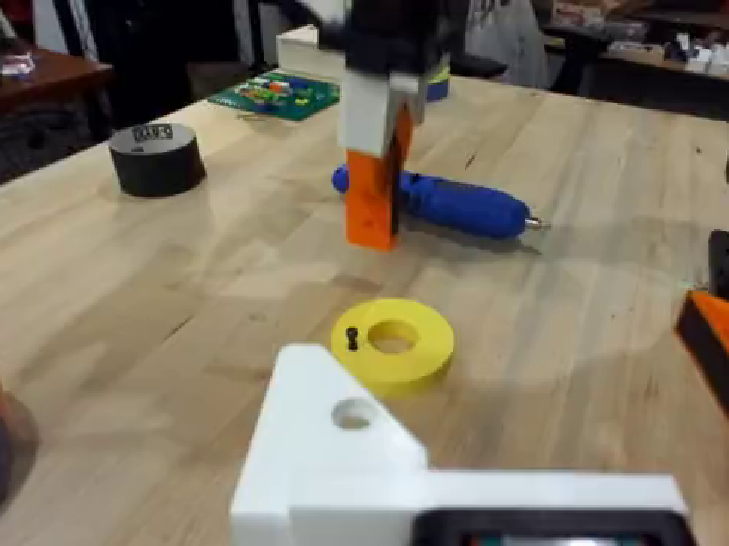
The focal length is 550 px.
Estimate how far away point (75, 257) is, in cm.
48.5
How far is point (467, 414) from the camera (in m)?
0.36
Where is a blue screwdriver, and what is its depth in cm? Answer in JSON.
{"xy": [474, 210], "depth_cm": 52.3}
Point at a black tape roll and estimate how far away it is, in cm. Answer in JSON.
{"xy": [160, 167], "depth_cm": 56.3}
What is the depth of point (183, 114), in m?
0.77
